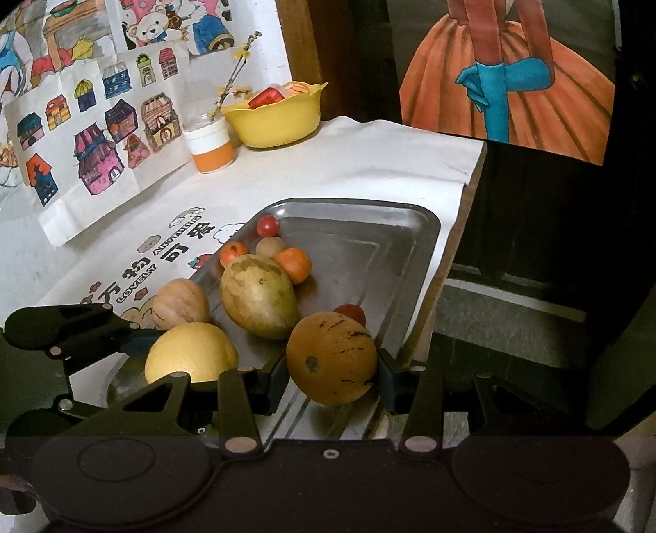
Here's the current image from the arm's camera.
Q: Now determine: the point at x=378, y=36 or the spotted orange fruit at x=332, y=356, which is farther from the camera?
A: The point at x=378, y=36, I'd say.
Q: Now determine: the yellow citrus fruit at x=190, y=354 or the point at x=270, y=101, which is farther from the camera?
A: The point at x=270, y=101, I'd say.
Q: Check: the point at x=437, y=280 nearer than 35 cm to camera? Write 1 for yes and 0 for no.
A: 1
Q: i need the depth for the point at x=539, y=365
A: 76.8 cm or so.
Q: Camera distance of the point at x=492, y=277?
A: Estimated at 98.1 cm.
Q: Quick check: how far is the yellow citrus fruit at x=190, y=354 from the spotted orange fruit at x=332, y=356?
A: Straight line: 8.4 cm.
